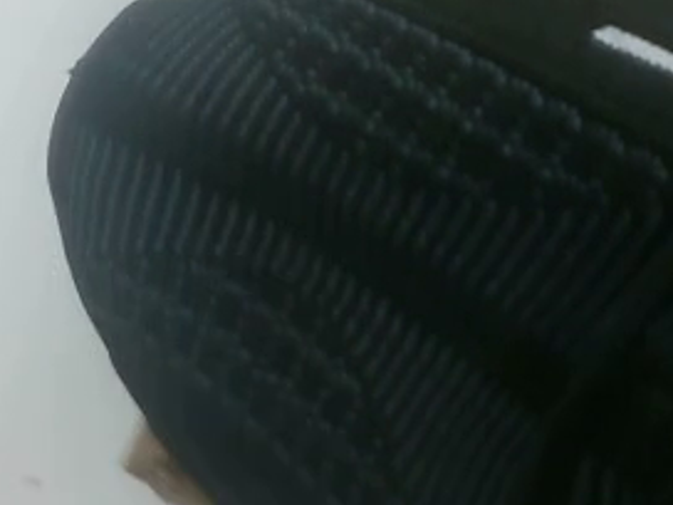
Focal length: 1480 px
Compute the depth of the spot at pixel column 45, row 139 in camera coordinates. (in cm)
about 54.1 cm
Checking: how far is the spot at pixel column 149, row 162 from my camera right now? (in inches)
about 6.8 in
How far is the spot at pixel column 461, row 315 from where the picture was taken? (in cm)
about 14.9 cm
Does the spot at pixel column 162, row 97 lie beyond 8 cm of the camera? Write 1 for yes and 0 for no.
1
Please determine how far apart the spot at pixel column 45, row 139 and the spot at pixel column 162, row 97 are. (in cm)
about 37.8 cm
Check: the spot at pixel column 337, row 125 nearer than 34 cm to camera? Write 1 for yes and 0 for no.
1
